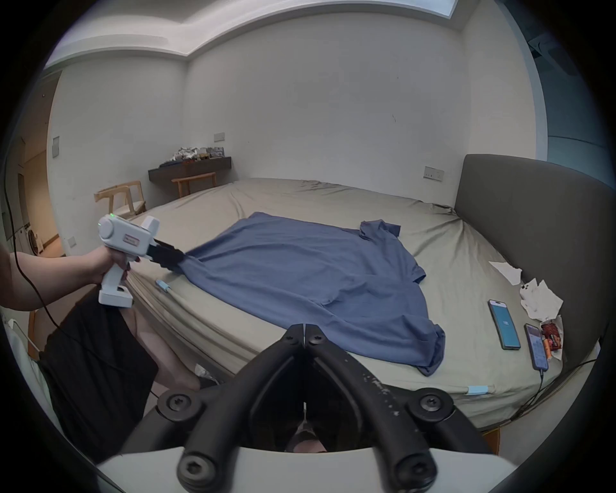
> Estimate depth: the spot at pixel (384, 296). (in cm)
approximately 35.6 centimetres
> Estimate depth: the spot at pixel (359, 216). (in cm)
approximately 82.5 centimetres
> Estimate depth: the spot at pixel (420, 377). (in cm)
approximately 20.5 centimetres
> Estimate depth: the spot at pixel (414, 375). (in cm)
approximately 21.1 centimetres
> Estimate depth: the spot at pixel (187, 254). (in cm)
approximately 43.6 centimetres
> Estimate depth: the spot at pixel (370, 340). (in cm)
approximately 27.0 centimetres
